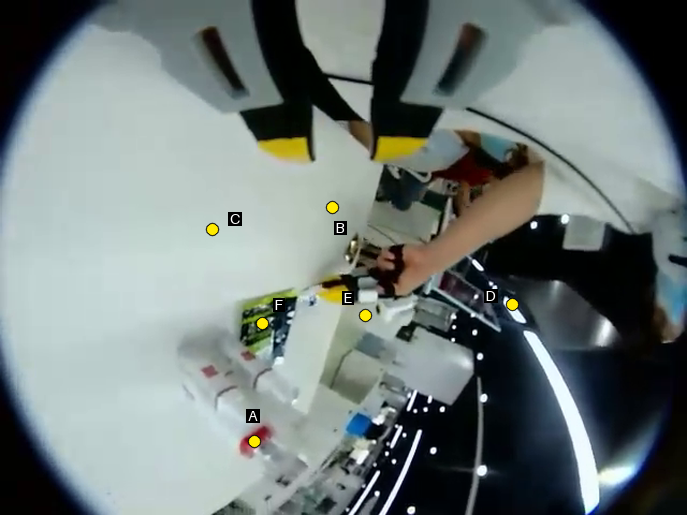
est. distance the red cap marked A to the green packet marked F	18.3cm
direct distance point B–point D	456.5cm
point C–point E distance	203.1cm
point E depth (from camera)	211.6cm
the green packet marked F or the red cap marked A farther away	the green packet
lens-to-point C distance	19.6cm
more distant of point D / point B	point D
